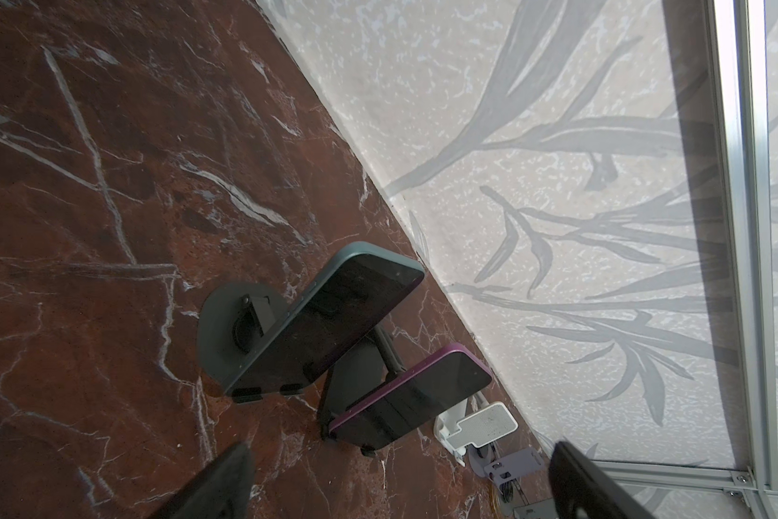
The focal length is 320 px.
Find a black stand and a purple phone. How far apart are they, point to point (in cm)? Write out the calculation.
Black stand: at (357, 372), depth ≈ 35.0 cm
Purple phone: at (451, 374), depth ≈ 26.4 cm
Gap across the image ≈ 9.3 cm
Depth gap = 35.0 − 26.4 = 8.6 cm
Total distance = √(gap across the image² + depth gap²) = √(9.3² + 8.6²) = 12.7 cm
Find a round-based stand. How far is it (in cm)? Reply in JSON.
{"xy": [241, 310], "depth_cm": 27.0}
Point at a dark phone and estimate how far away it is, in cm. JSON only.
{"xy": [370, 276], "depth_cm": 17.8}
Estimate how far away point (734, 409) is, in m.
0.57
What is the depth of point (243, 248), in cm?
28.5
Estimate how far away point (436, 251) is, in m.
0.55
